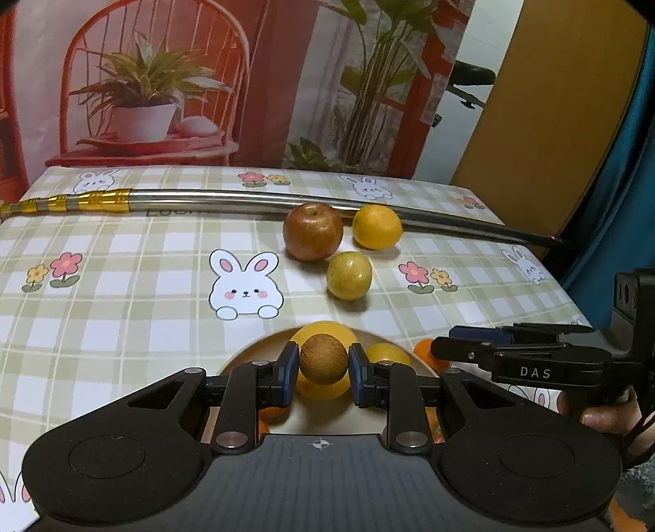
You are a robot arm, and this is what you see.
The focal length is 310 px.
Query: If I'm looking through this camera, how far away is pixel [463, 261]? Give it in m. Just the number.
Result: 0.419
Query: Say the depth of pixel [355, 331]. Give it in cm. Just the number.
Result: 24.9
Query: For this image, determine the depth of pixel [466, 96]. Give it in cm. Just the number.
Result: 82.0
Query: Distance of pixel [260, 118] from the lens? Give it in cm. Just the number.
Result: 60.0
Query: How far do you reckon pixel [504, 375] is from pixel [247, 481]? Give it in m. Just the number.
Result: 0.193
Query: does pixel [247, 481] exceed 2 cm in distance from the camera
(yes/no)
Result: yes
